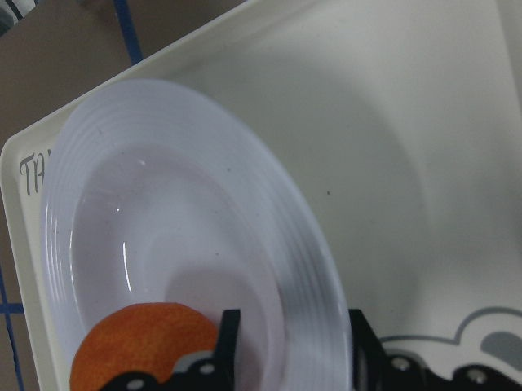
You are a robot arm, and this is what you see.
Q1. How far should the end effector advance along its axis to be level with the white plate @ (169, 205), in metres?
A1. Estimated 0.067 m.

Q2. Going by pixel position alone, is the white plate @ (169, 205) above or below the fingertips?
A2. The white plate @ (169, 205) appears above the fingertips in the shot.

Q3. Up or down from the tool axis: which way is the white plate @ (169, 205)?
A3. The gripper should go up.

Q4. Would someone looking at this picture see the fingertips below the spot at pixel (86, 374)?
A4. No.

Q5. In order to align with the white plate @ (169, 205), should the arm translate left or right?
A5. Easy: left.

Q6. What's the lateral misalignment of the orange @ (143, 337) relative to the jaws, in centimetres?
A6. My estimate is 6.6 cm left.

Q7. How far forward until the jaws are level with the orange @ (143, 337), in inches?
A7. 0.5 in in the pointing direction.

